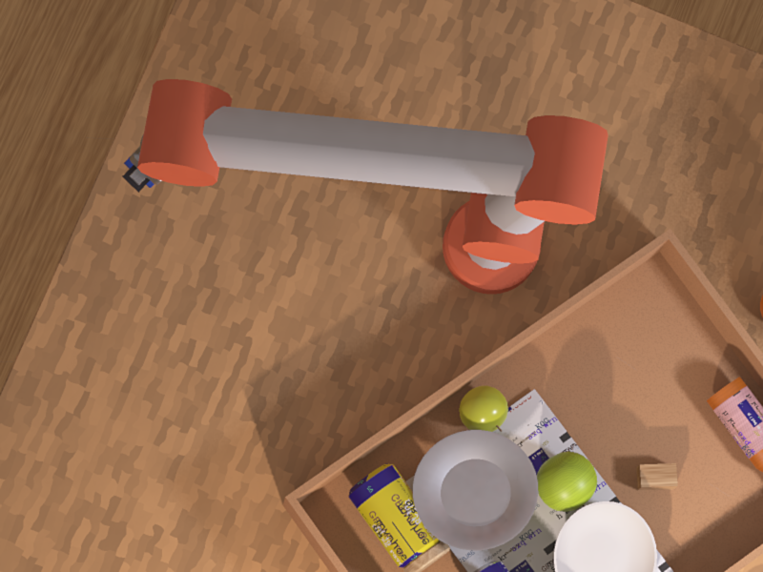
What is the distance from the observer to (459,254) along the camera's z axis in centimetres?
395.4

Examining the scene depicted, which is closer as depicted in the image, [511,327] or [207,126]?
[207,126]

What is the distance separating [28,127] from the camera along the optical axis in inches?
181.61

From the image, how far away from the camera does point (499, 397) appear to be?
12.778 feet

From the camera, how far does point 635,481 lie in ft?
12.927

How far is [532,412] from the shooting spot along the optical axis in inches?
155.22

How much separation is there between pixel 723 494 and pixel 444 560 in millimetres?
367

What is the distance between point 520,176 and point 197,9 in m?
0.670

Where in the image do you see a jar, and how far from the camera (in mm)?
(396, 519), 3839 mm

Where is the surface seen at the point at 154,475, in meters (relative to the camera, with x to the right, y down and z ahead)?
(-0.287, 0.239, 3.901)

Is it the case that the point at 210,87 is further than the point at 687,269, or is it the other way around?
the point at 687,269

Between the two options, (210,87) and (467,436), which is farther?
(467,436)

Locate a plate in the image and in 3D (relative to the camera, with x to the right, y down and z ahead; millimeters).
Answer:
(475, 490), at (117, 255, 3866)

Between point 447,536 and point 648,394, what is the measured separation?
0.336 metres

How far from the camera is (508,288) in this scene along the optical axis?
3.960m

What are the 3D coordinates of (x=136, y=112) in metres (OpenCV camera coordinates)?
(-0.316, -0.225, 3.999)

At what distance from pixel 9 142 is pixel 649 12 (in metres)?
1.060

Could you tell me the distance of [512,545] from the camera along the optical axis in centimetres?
389.8

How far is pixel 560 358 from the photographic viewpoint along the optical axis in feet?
13.015
